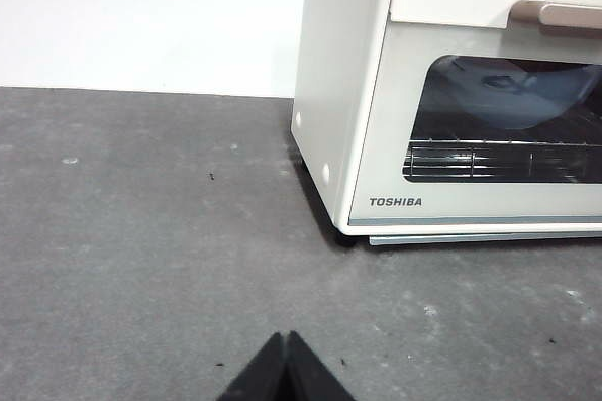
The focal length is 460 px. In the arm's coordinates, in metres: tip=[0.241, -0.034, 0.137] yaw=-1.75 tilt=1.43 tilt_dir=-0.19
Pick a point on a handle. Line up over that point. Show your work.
Handle: at (544, 13)
Going straight down, the gripper lands: below the image
Gap right in the image ≈ 0.136 m
Gap up in the image ≈ 0.184 m
Image right, in the arm's axes = (cos(yaw), sin(yaw)) = (cos(-1.75), sin(-1.75)) = (-0.178, -0.984)
Image up, in the arm's axes = (-sin(yaw), cos(yaw)) = (0.984, -0.178)
Move = gap right · image right + gap up · image up = 0.136 · (-0.178, -0.984) + 0.184 · (0.984, -0.178) = (0.157, -0.167) m
New position = tip + move = (0.241, -0.034) + (0.157, -0.167) = (0.398, -0.201) m
Distance to move = √(0.157² + (-0.167)²) = 0.229 m
Lined up to begin with (within 0.02 m)? 0.229 ≥ 0.02, so no
